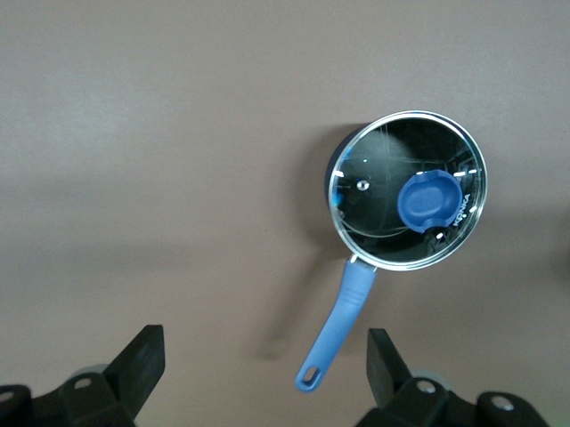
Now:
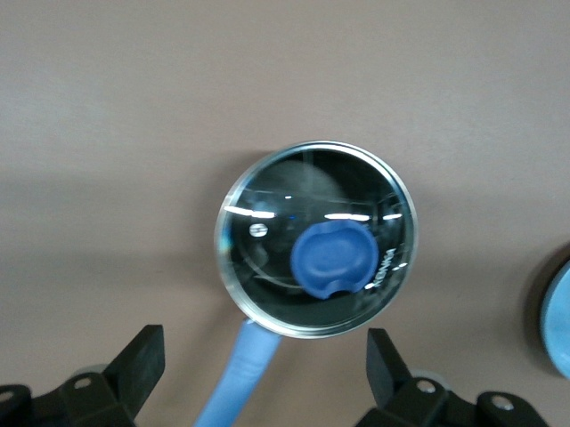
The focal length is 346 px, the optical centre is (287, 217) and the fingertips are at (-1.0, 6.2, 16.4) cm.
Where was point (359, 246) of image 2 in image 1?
[448, 191]
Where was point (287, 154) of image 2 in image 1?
[380, 123]
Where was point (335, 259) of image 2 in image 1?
[429, 202]
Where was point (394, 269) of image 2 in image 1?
[467, 212]
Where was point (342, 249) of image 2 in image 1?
[434, 193]
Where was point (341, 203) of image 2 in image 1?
[415, 163]
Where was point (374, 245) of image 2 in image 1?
[459, 188]
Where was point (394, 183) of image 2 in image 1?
[468, 141]
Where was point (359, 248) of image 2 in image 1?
[448, 192]
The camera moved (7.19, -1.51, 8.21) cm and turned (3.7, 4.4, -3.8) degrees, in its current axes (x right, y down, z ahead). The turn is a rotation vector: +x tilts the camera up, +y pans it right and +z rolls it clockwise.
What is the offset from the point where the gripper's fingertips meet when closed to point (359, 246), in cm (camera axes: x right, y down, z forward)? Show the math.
In image 1: (448, 191)
Lens distortion: small
Without the rotation = (448, 191) rotated by (-3.7, -4.4, 3.8) degrees = (417, 223)
Parallax in x = 417 - 359 = 58 px
Pixels from centre = 417 - 287 = 130 px
Depth = (focal length × move right - pixels from centre × move ahead) / parallax = (346 × 7.19 - 130 × 8.21) / 58 = (2487.74 - 1067.3) / 58 = 1420.44 / 58 = 24.5 cm
Right of the camera = (x - centre x) × depth / focal length = (359 - 287) × 24.5 / 346 = 5.1 cm
Down from the camera = (y - centre y) × depth / focal length = (246 - 217) × 24.5 / 346 = 2.1 cm
From the fingertips = (right, down, depth) - fingertips = (5.1, 2.1, 24.5) - (-1.0, 6.2, 16.4) = (6.1, -4.1, 8.1) cm
Between the fingers? no
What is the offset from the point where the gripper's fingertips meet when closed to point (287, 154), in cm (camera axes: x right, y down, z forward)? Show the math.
In image 1: (380, 123)
Lens distortion: small
Without the rotation = (380, 123) rotated by (-3.7, -4.4, 3.8) degrees = (356, 153)
Parallax in x = 356 - 287 = 69 px
Pixels from centre = 356 - 287 = 69 px
Depth = (focal length × move right - pixels from centre × move ahead) / parallax = (346 × 7.19 - 69 × 8.21) / 69 = (2487.74 - 566.49) / 69 = 1921.25 / 69 = 27.8 cm
Right of the camera = (x - centre x) × depth / focal length = (287 - 287) × 27.8 / 346 = 0.0 cm
Down from the camera = (y - centre y) × depth / focal length = (154 - 217) × 27.8 / 346 = -5.1 cm
From the fingertips = (right, down, depth) - fingertips = (0.0, -5.1, 27.8) - (-1.0, 6.2, 16.4) = (1.0, -11.3, 11.4) cm
Between the fingers? no
